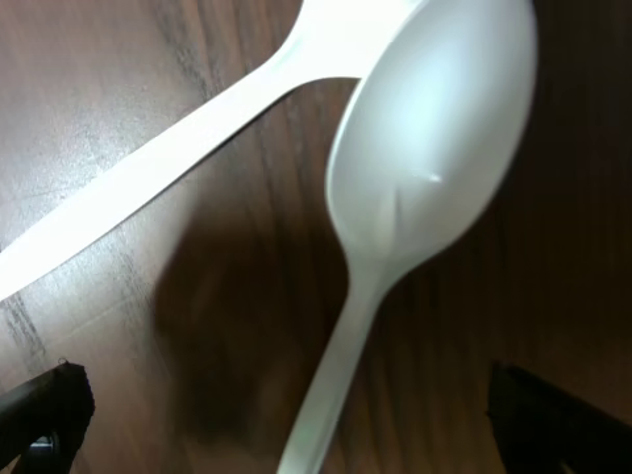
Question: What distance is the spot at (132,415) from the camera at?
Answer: Around 0.122m.

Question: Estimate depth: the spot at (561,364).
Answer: Around 0.124m.

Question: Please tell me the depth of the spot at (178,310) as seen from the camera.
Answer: Around 0.112m.

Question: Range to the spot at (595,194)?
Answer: Around 0.109m.

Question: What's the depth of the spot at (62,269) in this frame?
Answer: Around 0.107m.

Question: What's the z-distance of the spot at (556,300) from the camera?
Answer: Around 0.118m.

